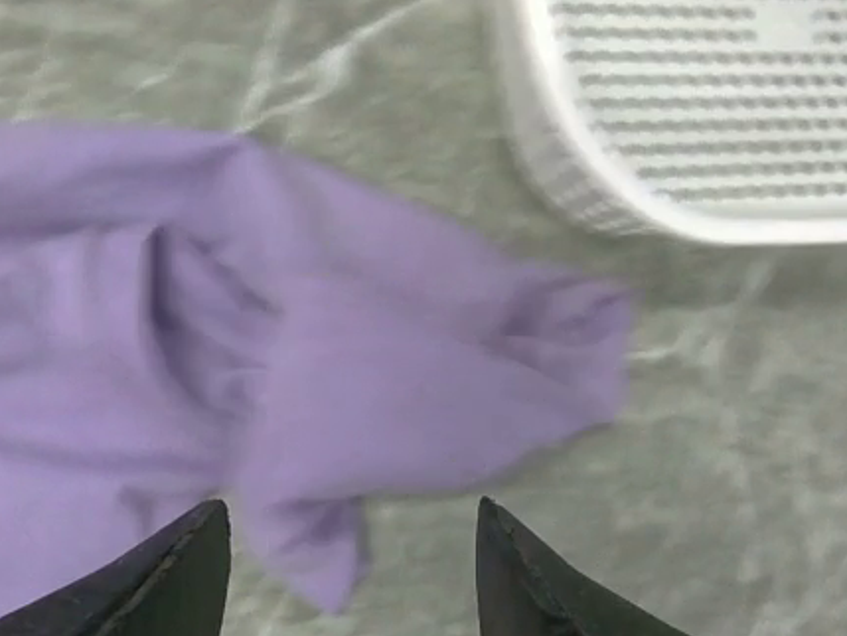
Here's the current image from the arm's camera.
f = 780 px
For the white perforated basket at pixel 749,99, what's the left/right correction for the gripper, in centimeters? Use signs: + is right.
18.1
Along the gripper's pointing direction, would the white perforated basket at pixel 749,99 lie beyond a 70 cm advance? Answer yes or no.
No
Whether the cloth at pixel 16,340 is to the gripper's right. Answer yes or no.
No
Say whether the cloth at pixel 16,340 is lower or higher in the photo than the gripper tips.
Higher
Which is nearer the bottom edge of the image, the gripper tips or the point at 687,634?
The point at 687,634
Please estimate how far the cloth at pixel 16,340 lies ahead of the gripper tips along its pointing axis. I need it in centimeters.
11.3
